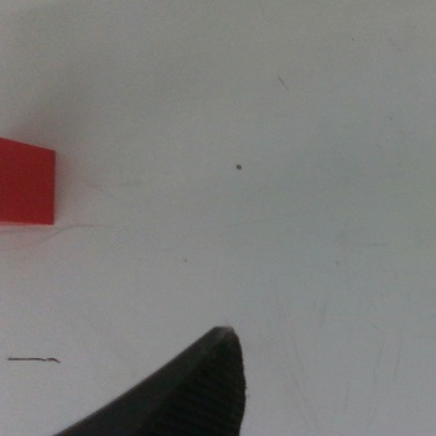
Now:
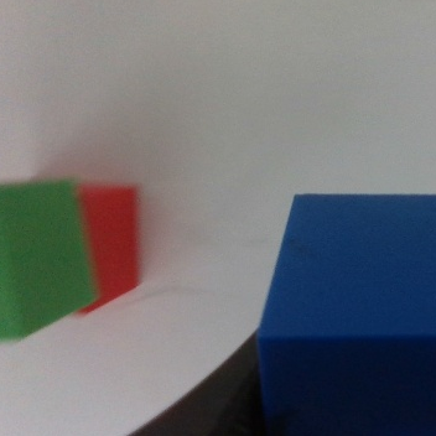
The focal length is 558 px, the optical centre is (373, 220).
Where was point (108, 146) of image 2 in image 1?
[38, 126]
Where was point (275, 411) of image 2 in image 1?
on the gripper
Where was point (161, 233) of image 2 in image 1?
[69, 184]
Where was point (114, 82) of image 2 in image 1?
[44, 83]
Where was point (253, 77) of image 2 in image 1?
[131, 69]
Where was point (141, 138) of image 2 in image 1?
[59, 118]
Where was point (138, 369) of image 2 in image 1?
[51, 286]
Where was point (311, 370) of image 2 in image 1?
moved
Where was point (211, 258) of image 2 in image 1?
[101, 199]
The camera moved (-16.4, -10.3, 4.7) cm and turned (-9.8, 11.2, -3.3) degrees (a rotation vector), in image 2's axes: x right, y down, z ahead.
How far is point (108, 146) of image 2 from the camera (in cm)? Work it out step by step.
Same point in image 1: (38, 126)
Lens distortion: small
With the camera's turn undone = (38, 126) rotated by (9.8, -11.2, 3.3) degrees = (-147, -28)
Disparity in x = -147 − 108 = -255 px
Pixels from centre = -147 − 373 = -520 px
Depth = (focal length × move right − pixels from centre × move ahead) ÷ disparity = (558 × (-16.4) − (-520) × 4.7) ÷ (-255) = (-9151.2 − (-2444)) ÷ (-255) = -6707.2 ÷ (-255) = 26.3 cm
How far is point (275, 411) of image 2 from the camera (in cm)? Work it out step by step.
Same point in image 1: it moves with the camera, so can't triangulate
Depth by eye ≈ 8.6 cm
